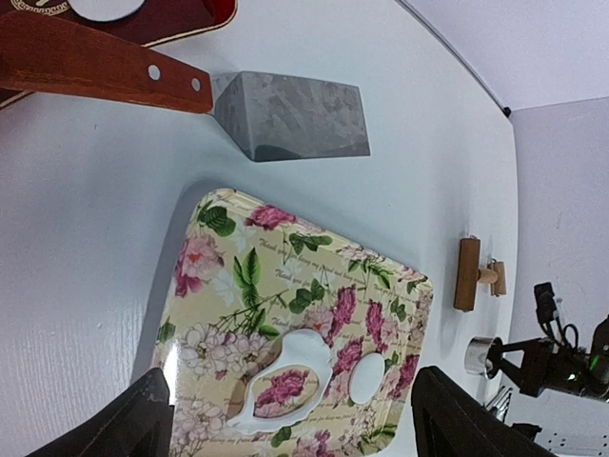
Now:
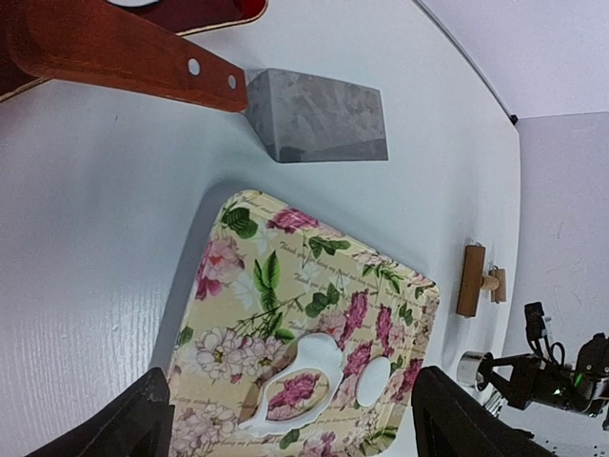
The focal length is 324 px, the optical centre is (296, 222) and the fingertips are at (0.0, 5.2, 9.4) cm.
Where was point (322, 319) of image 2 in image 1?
[307, 315]
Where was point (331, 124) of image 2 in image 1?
[308, 122]
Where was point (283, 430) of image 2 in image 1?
[273, 428]
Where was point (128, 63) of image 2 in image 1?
[88, 72]
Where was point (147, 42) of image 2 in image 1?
[107, 53]
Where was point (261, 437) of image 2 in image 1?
[250, 434]
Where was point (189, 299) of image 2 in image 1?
[168, 295]
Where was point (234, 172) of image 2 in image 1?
[210, 172]
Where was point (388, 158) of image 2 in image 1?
[370, 153]
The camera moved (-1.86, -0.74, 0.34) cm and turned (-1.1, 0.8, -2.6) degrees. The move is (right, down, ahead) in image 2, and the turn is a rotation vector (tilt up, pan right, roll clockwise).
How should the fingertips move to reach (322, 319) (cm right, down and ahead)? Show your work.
In image 1: (307, 315)
Lens distortion: small
With the camera's turn undone = (307, 315) rotated by (1.1, -0.8, 2.6) degrees = (298, 309)
Shift in x = 298 − 322 = -24 px
Pixels from centre = 298 − 296 = 2 px
Depth = (focal length × move right − pixels from centre × move ahead) ÷ shift = (324 × (-1.86) − 2 × 0.34) ÷ (-24) = (-602.64 − 0.68) ÷ (-24) = -603.32 ÷ (-24) = 25.1 cm
Right of the camera ≈ 2.0 cm
Down from the camera ≈ 7.7 cm
Offset = (right, down, depth) − fingertips = (2.0, 7.7, 25.1) − (0.0, 5.2, 9.4) = (2.0, 2.5, 15.7) cm
Would closing now pinch that exact spot? no
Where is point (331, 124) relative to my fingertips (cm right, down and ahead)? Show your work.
In image 1: (308, 122)
Lens distortion: small
With the camera's turn undone = (308, 122) rotated by (1.1, -0.8, 2.6) degrees = (308, 116)
Shift in x = 308 − 331 = -23 px
Pixels from centre = 308 − 296 = 12 px
Depth = (focal length × move right − pixels from centre × move ahead) ÷ shift = (324 × (-1.86) − 12 × 0.34) ÷ (-23) = (-602.64 − 4.08) ÷ (-23) = -606.72 ÷ (-23) = 26.4 cm
Right of the camera ≈ 2.9 cm
Down from the camera ≈ -8.3 cm
Offset = (right, down, depth) − fingertips = (2.9, -8.3, 26.4) − (0.0, 5.2, 9.4) = (2.9, -13.5, 17.0) cm
Would closing now pinch that exact spot? no
